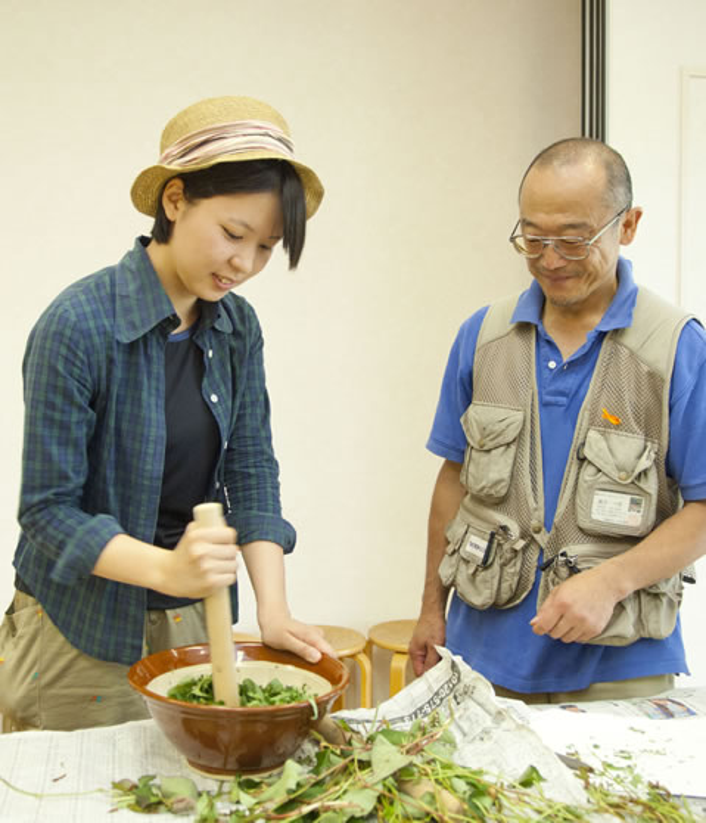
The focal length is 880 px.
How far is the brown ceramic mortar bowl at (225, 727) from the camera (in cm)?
102.9
